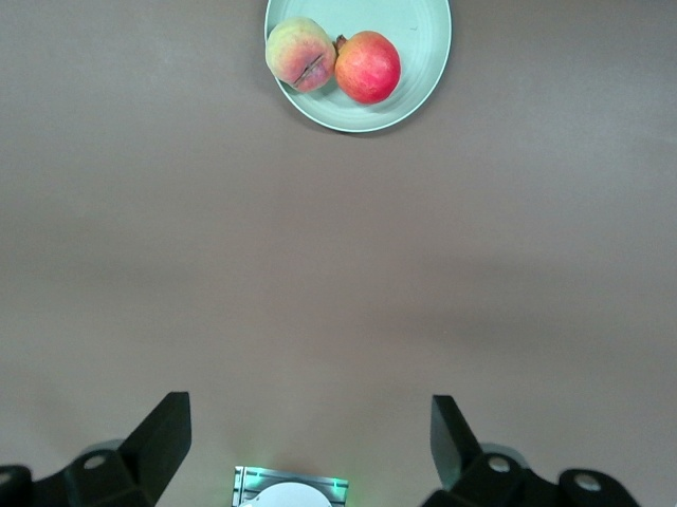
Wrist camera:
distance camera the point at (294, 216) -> 58 cm.
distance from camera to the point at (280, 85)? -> 51 cm.
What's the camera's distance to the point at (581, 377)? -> 63 cm.
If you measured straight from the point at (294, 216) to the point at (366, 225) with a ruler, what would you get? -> 10 cm.
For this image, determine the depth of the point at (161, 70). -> 53 cm.
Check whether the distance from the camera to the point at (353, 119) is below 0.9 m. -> Yep.
